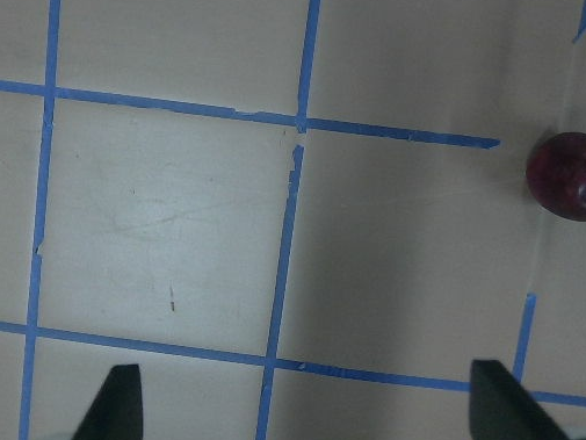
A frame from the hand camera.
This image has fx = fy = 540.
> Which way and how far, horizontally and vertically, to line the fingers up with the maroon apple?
9.3 inches to the right, 1.1 inches up.
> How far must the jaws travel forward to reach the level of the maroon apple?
11.0 inches.
